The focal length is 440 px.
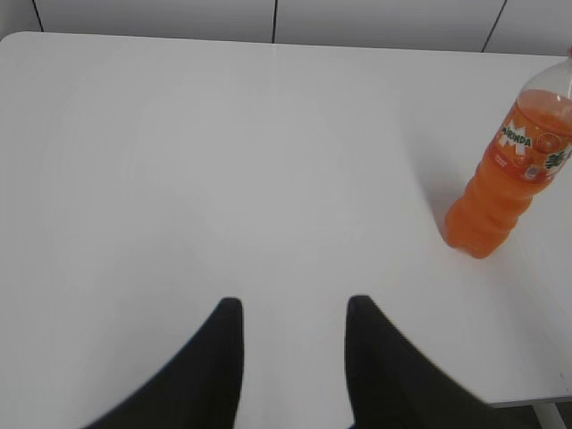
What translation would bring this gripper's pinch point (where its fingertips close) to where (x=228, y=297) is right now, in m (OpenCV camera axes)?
(-0.053, 0.050, 0.265)

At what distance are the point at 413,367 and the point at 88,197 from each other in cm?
43.3

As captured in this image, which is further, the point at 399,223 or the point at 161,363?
the point at 399,223

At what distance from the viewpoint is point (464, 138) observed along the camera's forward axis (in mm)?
576

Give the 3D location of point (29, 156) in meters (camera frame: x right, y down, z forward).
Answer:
(-0.280, -0.047, 0.484)

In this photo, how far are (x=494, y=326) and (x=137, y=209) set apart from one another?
35.3 cm

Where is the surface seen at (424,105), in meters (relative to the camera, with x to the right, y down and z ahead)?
(0.195, -0.132, 0.620)

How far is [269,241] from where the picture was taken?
43.2 centimetres

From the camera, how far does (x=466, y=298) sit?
1.337 feet

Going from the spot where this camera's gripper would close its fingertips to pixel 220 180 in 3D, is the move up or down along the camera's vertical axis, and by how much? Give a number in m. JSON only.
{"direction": "up", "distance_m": 0.056}

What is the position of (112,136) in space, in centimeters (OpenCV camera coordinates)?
(-20.4, -7.5, 51.8)

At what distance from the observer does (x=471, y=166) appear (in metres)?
0.541

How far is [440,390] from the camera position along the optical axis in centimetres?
7.6

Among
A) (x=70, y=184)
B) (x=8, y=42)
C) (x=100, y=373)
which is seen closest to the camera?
(x=100, y=373)

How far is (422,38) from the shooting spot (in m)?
0.786

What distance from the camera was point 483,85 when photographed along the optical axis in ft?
2.199

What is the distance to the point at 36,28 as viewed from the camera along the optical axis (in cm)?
74.1

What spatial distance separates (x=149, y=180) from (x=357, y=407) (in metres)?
0.411

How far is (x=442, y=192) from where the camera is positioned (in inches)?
19.87

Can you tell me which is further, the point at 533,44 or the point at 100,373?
the point at 533,44

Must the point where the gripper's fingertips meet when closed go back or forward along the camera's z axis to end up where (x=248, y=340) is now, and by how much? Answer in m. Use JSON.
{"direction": "forward", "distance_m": 0.240}

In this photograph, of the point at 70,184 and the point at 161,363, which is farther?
the point at 70,184

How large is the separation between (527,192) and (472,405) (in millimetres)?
365

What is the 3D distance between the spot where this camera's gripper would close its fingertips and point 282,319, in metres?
0.264

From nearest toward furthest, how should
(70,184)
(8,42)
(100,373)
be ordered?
(100,373)
(70,184)
(8,42)

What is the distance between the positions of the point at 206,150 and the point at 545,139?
34.1cm

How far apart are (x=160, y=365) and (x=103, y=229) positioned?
152 millimetres
